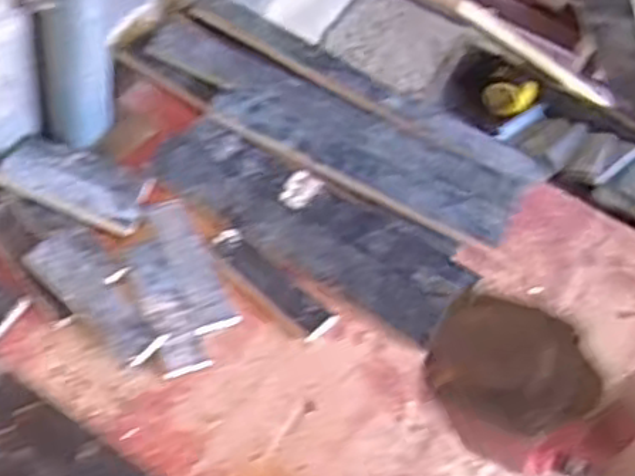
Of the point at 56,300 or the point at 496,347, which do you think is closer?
the point at 496,347

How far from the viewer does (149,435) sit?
860mm

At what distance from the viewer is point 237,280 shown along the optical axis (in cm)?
98.6

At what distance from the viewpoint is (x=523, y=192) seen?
112.6cm

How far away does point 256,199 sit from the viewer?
102.1 cm

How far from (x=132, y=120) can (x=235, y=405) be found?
0.390m

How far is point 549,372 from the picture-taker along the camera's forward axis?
49.8 cm

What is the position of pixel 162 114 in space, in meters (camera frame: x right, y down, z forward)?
(-0.201, -0.158, 1.073)

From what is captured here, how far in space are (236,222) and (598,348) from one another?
1.442ft

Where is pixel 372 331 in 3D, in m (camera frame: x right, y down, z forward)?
(0.054, 0.104, 0.965)

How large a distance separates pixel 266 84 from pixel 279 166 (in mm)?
158

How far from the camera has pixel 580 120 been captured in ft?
4.074

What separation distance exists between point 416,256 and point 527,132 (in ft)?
1.005

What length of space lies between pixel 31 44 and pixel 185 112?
8.99 inches

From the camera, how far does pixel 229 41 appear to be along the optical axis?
1.192 meters

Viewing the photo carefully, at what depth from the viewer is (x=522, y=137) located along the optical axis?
1226mm

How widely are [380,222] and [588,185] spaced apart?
318mm

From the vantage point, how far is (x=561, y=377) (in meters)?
0.498

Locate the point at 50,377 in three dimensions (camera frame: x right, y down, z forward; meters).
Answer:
(-0.278, 0.145, 0.849)

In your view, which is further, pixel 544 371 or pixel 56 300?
pixel 56 300
